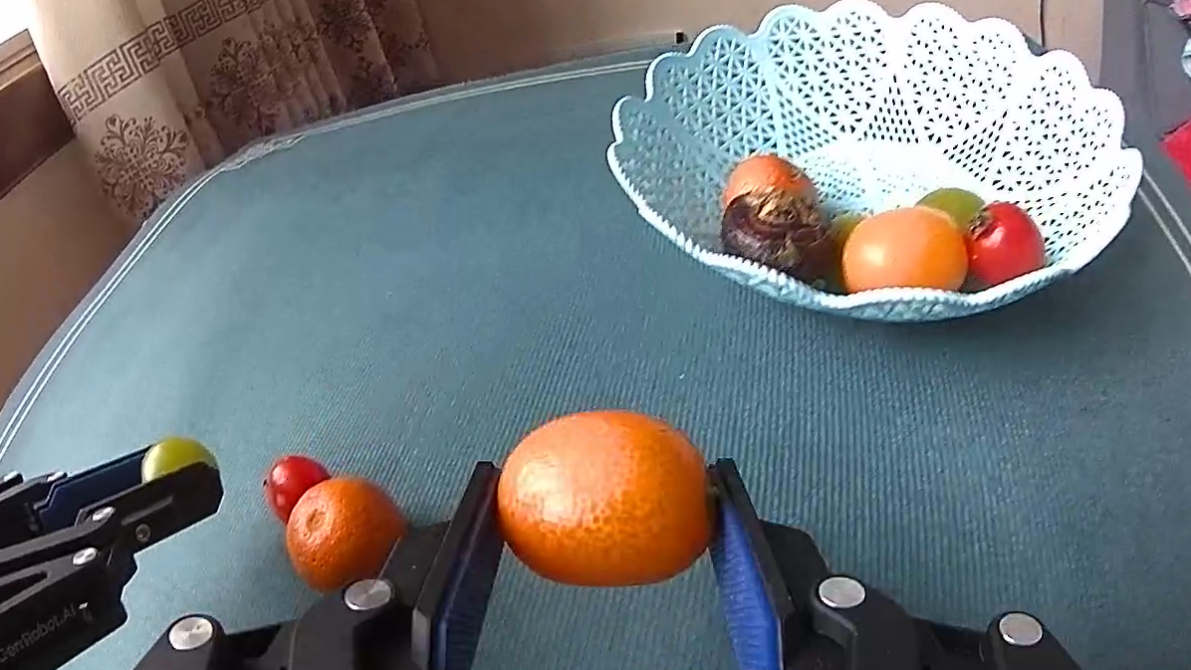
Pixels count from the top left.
The oval orange fruit seen at (342, 528) lies at roughly 161 millimeters from the camera.
In the depth comparison of the larger orange fruit seen at (601, 497) and the small glossy red tomato seen at (1006, 245), the closer one is the larger orange fruit.
The distance between the camera and the pale blue lattice plastic basket comes out to 284 millimeters.
The larger orange fruit seen at (601, 497) is roughly 37 millimeters across.
